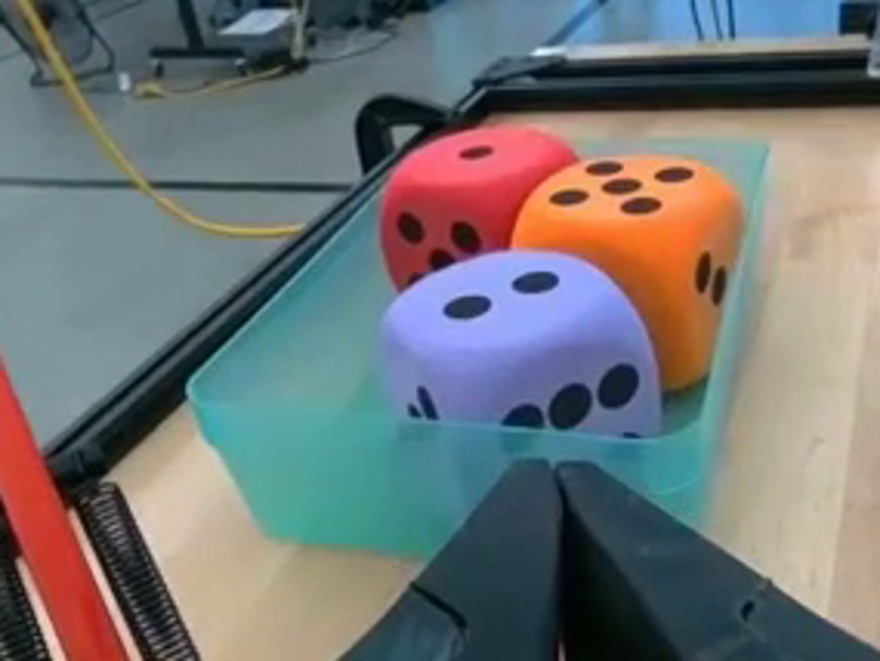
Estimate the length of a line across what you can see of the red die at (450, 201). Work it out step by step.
Physical size ≈ 9.7 cm
Endpoints: (382, 228), (572, 155)
Apparent size = √((572 - 382)² + (228 - 155)²) = 204 px
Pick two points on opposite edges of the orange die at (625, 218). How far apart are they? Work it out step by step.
Physical size ≈ 8.9 cm
Endpoints: (572, 168), (721, 307)
Apparent size = √((721 - 572)² + (307 - 168)²) = 204 px
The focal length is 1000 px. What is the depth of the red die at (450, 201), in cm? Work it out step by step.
Distance from the camera = focal length × physical size / apparent size = 1000 × 9.7 / 204 = 47.5 cm
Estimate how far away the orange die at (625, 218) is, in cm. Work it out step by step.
Distance from the camera = focal length × physical size / apparent size = 1000 × 8.9 / 204 = 43.6 cm
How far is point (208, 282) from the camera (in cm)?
262.9
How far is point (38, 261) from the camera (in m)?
2.91
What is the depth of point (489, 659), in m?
0.06
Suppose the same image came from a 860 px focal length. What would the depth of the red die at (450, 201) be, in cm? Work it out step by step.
Distance from the camera = focal length × physical size / apparent size = 860 × 9.7 / 204 = 40.9 cm
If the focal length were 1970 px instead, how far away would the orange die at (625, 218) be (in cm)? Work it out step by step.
Distance from the camera = focal length × physical size / apparent size = 1970 × 8.9 / 204 = 85.9 cm
